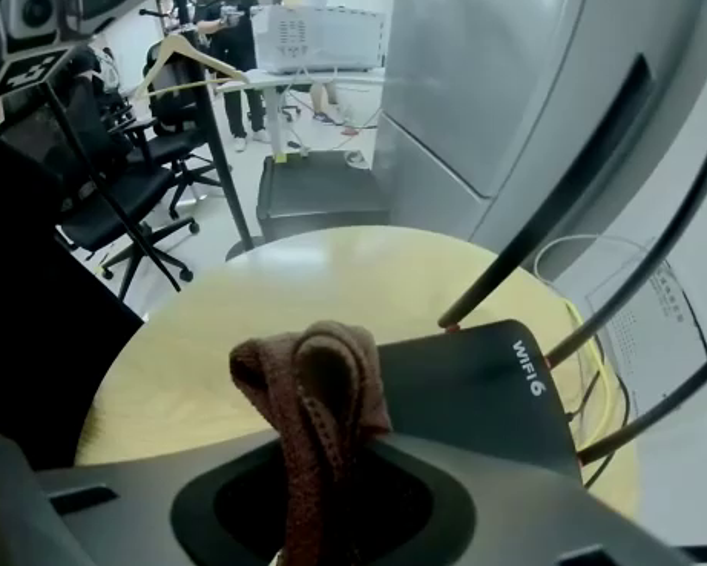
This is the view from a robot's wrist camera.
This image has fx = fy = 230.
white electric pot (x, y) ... No white electric pot in this image.
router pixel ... [473, 384]
